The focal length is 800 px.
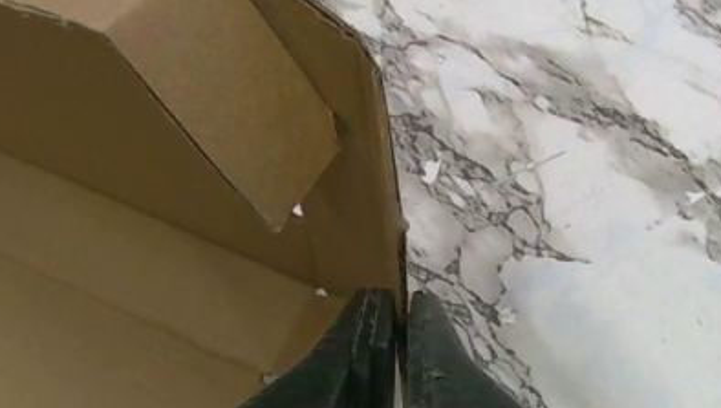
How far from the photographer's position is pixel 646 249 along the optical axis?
0.797 feet

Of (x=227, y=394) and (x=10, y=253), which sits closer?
(x=227, y=394)

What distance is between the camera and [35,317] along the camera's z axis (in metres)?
0.24

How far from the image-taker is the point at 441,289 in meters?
0.24

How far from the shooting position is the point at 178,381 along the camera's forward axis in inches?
8.86

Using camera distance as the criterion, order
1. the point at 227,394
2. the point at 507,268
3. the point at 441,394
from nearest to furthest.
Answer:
the point at 441,394 → the point at 227,394 → the point at 507,268

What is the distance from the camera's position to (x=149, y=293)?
23.4 centimetres

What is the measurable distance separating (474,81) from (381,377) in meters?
0.18

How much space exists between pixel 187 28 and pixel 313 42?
0.065 feet

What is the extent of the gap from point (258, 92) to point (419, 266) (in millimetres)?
122

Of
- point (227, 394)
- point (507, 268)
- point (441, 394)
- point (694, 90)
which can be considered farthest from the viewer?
point (694, 90)

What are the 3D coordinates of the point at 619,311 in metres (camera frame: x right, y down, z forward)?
(0.079, 0.033, 0.234)

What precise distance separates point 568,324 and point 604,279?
0.063ft

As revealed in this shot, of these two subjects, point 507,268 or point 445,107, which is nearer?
point 507,268

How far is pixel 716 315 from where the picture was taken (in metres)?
0.23

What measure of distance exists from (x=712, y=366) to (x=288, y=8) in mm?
170

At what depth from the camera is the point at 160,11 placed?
4.75 inches

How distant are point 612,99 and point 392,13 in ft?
0.28

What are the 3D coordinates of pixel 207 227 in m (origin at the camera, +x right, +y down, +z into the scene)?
(-0.042, 0.007, 0.229)

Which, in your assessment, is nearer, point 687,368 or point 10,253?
point 687,368

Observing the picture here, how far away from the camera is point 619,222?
0.25 m

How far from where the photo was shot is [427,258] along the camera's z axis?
0.25m

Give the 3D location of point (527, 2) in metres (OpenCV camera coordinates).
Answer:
(0.063, -0.075, 0.293)
